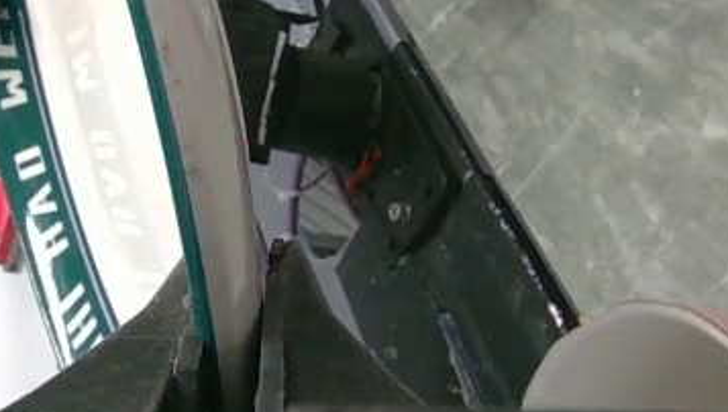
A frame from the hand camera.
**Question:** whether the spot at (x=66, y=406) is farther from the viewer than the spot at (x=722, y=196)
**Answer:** No

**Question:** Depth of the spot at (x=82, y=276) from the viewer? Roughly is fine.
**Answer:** 23 cm

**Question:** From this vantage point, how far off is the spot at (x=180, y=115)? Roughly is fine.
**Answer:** 10 cm

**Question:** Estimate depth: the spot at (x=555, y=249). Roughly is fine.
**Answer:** 40 cm

